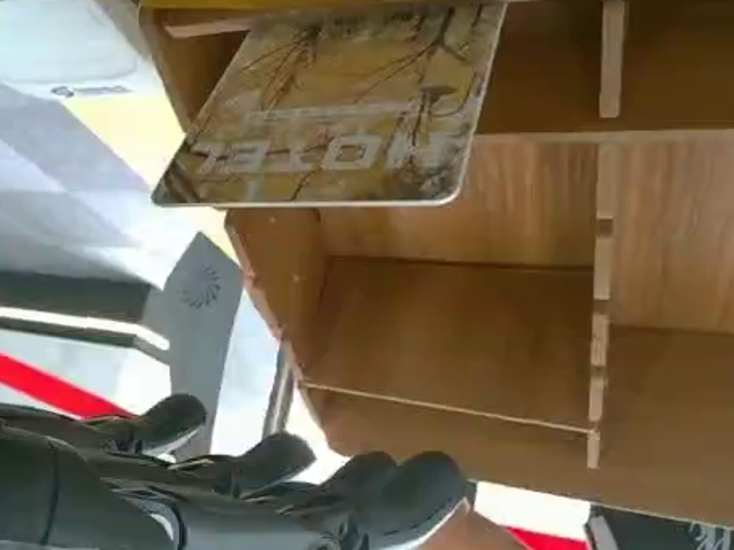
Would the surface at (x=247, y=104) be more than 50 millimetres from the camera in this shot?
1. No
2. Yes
2. Yes

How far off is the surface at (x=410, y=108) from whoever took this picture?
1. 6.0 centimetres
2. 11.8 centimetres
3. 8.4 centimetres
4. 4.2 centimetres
2. 11.8 centimetres

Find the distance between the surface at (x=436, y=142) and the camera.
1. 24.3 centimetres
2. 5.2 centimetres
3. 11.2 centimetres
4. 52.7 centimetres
3. 11.2 centimetres

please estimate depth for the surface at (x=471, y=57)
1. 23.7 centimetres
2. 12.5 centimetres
2. 12.5 centimetres

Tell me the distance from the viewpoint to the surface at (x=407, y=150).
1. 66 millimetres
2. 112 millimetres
2. 112 millimetres

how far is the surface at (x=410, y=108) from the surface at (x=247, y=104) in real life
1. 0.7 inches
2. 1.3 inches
2. 1.3 inches

